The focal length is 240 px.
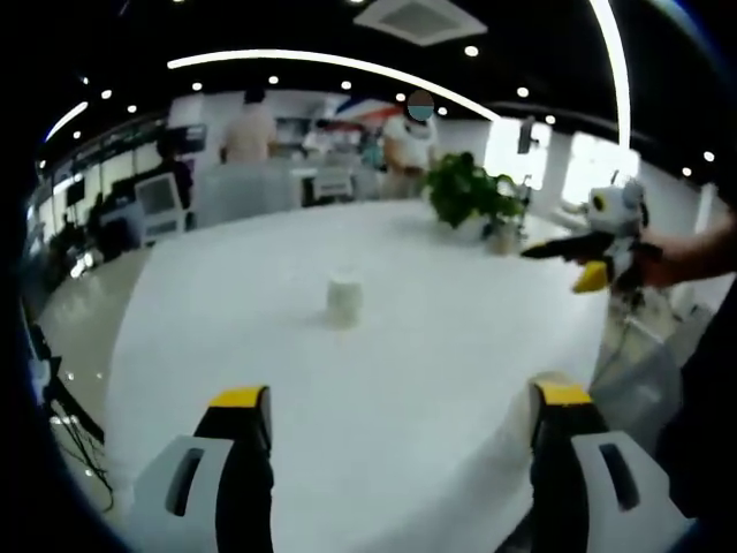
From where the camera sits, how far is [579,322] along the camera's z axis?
0.47m

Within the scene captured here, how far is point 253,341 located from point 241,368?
0.06m

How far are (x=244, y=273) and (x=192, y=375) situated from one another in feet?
1.03

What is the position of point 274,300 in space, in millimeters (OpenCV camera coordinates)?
(-231, 34, 442)

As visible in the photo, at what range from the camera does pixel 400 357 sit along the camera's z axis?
35.5cm

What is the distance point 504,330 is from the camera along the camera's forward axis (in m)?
0.43

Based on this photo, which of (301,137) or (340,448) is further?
(301,137)

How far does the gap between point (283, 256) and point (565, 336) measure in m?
0.71

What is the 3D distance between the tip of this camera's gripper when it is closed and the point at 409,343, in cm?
26.4

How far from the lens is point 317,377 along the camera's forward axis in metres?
0.30

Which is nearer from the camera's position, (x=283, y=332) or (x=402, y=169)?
(x=283, y=332)

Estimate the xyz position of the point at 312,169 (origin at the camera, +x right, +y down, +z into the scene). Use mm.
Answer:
(-968, -1372, 2643)

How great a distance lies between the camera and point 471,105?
393.7 centimetres

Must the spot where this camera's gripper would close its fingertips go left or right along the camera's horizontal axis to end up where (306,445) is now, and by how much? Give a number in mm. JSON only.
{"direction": "left", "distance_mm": 92}

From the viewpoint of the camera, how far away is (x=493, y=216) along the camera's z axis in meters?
0.77

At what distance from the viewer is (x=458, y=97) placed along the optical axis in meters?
3.67

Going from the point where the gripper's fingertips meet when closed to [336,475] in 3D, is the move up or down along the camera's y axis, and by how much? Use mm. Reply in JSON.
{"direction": "down", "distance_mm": 148}

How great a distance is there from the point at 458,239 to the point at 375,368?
66.8cm

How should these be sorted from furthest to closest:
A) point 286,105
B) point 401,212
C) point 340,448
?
point 286,105 → point 401,212 → point 340,448

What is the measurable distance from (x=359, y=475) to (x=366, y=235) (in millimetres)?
711

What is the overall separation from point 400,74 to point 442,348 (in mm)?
4376

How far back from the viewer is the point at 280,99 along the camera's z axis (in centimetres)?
339.2

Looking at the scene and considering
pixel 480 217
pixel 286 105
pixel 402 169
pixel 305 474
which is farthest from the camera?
pixel 286 105

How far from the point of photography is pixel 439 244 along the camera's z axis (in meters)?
0.80

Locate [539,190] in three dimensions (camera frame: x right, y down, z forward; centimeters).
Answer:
(310.7, -195.0, 424.4)

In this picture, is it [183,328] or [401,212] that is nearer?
[183,328]

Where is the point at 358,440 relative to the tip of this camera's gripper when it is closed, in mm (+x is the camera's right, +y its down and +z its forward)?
(-35, 126, 108)
